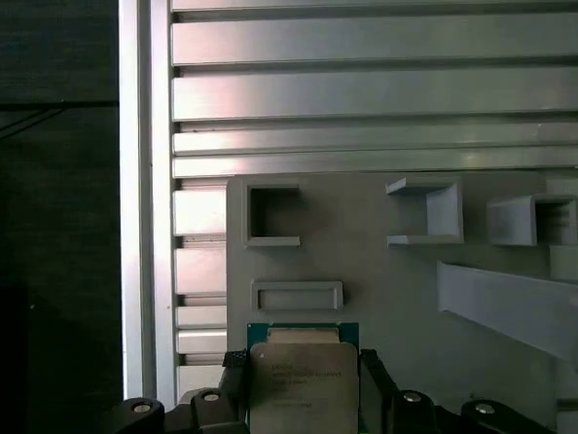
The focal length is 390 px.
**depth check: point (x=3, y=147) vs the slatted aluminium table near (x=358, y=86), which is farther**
Point (x=3, y=147), by depth.

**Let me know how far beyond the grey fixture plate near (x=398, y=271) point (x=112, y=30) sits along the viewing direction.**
Close to 34 in.

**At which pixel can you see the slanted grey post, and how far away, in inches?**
(x=506, y=304), 7 in

